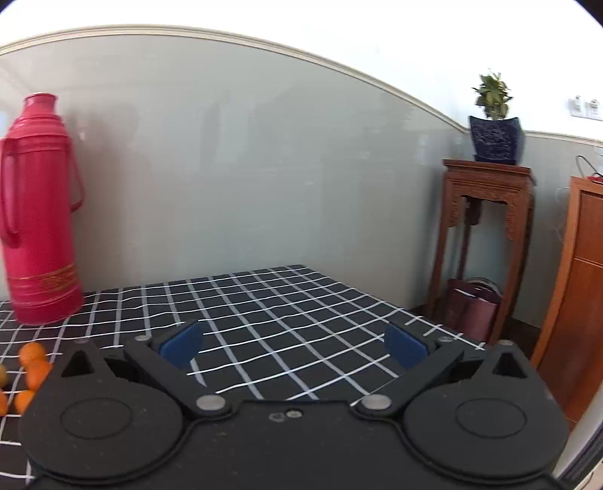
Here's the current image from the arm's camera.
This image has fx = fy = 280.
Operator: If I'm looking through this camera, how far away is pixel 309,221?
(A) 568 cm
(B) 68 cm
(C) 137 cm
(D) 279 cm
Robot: (B) 68 cm
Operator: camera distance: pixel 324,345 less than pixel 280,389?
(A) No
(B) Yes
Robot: (A) No
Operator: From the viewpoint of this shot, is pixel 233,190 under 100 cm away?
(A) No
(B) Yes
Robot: (B) Yes
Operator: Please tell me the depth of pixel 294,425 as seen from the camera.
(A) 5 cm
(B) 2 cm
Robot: (A) 5 cm
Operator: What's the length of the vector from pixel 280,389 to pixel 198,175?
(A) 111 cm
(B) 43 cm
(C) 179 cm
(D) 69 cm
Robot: (B) 43 cm
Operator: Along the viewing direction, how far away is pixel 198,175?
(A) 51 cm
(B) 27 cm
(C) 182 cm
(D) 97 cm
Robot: (A) 51 cm
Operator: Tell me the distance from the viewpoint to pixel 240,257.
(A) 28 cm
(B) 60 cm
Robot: (B) 60 cm
